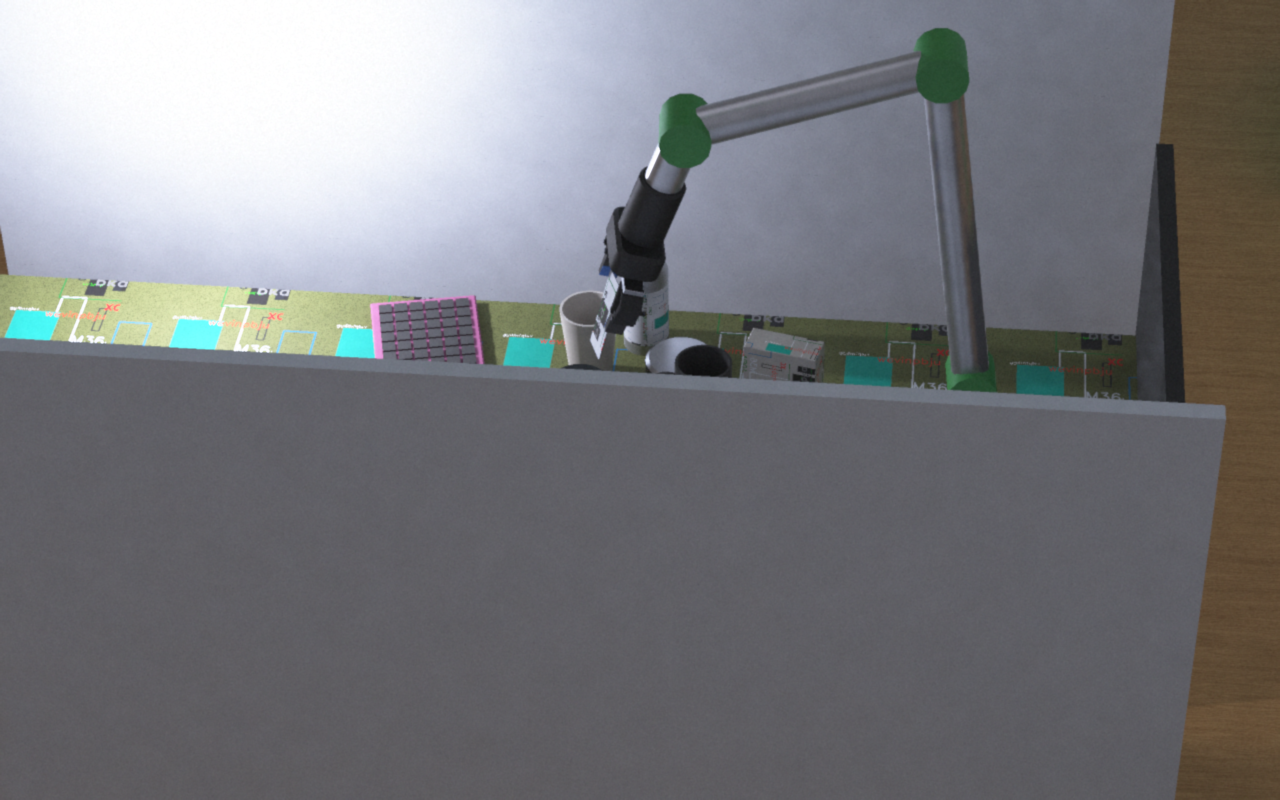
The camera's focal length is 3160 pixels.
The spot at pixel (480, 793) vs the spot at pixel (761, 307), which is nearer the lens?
The spot at pixel (480, 793)
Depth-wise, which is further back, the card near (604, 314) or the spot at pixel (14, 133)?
The spot at pixel (14, 133)
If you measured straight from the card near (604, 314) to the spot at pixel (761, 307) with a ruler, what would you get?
0.75 meters
